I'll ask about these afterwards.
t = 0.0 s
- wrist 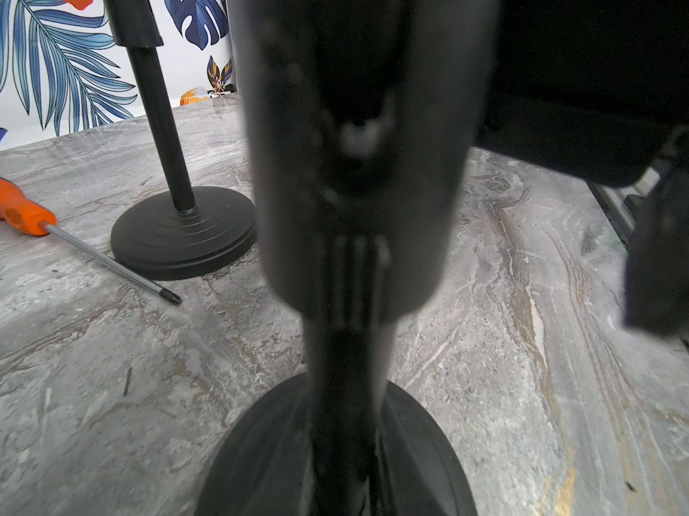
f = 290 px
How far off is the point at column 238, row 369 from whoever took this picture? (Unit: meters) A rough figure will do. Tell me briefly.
It's 0.17 metres away.

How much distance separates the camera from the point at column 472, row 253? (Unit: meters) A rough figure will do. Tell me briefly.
The camera is 0.26 metres from the point at column 472, row 253.

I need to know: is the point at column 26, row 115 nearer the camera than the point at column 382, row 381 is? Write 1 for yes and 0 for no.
0

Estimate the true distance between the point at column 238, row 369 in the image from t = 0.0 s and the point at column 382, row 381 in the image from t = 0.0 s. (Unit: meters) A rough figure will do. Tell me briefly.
Just about 0.12 metres.

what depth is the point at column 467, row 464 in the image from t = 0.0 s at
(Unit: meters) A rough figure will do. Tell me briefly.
Around 0.14 metres.

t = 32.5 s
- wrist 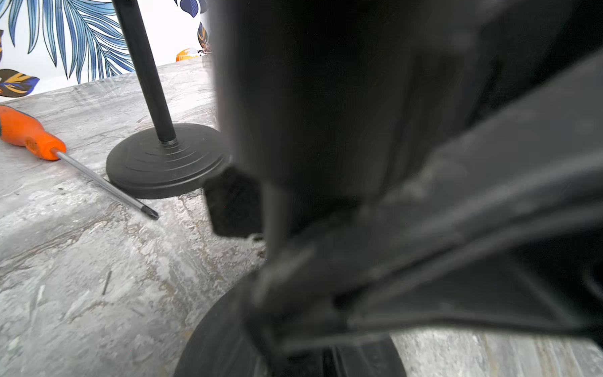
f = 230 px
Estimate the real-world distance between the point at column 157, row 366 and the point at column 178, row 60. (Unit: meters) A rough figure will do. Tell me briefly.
Around 0.67 metres, point to point.

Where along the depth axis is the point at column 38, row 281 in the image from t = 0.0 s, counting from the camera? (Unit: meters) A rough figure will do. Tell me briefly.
Roughly 0.20 metres.

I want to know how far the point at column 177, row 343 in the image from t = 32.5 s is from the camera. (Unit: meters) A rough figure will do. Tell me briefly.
It's roughly 0.12 metres from the lens.

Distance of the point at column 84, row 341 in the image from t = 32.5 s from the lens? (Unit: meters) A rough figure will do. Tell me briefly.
Maybe 0.12 metres.

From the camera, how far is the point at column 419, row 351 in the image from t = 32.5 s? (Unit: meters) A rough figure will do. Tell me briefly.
0.13 metres, roughly.

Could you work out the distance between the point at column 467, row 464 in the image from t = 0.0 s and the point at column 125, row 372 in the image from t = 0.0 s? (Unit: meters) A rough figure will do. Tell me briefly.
I'd say 0.18 metres.

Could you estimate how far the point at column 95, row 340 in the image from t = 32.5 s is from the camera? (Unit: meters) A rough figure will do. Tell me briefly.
It's 0.12 metres away.

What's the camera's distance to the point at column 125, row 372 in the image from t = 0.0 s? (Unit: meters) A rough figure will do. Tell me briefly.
Close to 0.16 metres.

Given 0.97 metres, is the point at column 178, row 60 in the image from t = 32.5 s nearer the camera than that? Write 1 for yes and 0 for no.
1

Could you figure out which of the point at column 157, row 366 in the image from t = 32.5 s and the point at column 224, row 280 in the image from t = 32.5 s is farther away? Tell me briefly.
I'd go with the point at column 224, row 280 in the image from t = 32.5 s.

